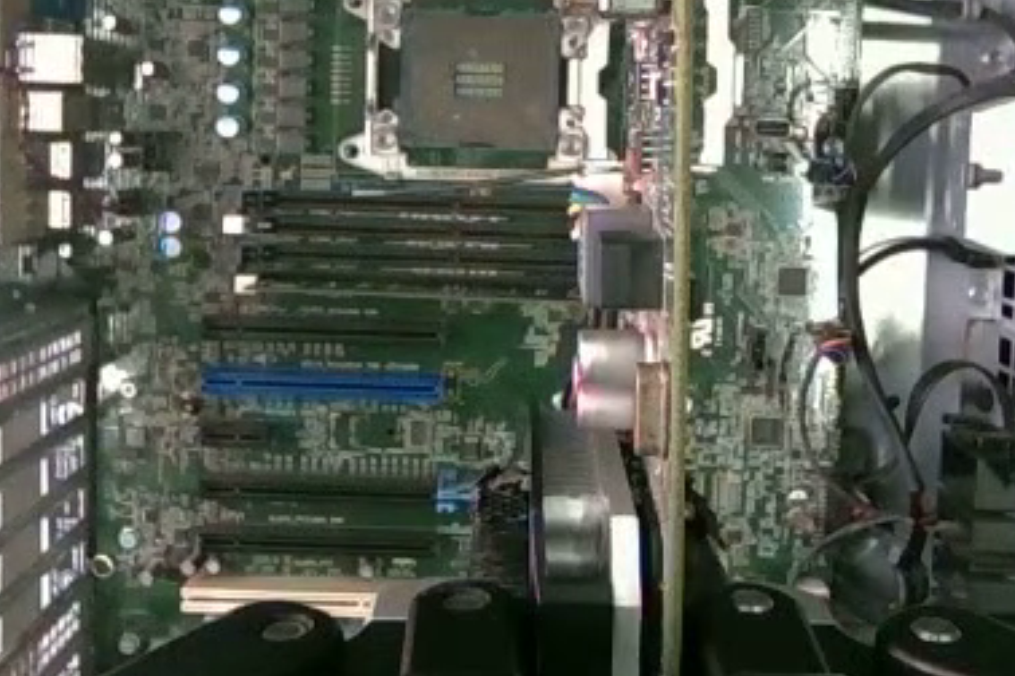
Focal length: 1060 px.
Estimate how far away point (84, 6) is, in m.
0.390
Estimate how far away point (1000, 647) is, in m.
0.098
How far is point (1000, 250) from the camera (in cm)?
32.4
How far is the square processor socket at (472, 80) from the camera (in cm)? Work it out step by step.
True size: about 5.9 cm
Endpoints: (402, 78), (560, 84)
Size in the image = sqrt((560 - 402)^2 + (84 - 78)^2) = 158 px
Distance = focal length * true size / size in the image = 1060 * 5.9 / 158 = 39.6 cm
